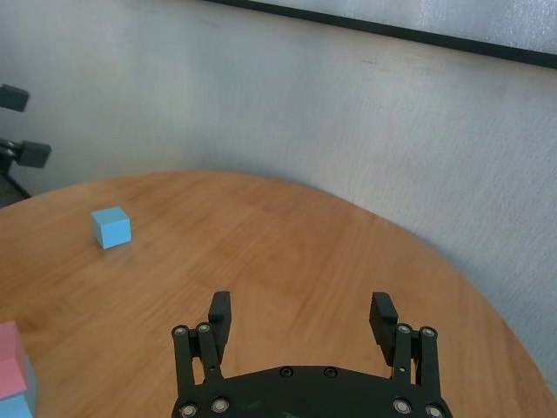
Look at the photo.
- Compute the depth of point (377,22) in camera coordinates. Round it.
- Maybe 41 cm.
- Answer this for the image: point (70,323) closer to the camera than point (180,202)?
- yep
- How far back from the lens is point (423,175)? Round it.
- Maybe 46 cm.
